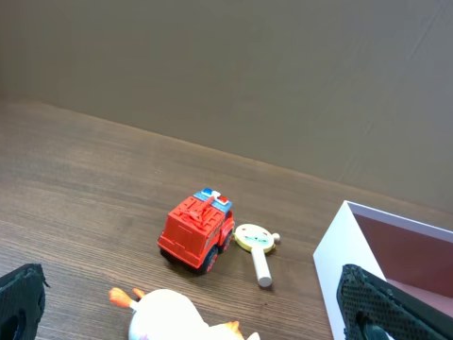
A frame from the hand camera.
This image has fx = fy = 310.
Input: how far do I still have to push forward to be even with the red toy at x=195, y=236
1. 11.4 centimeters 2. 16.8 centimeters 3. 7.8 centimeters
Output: 2. 16.8 centimeters
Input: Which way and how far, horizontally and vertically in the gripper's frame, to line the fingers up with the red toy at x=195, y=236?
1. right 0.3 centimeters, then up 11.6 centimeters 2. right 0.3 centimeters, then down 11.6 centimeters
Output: 2. right 0.3 centimeters, then down 11.6 centimeters
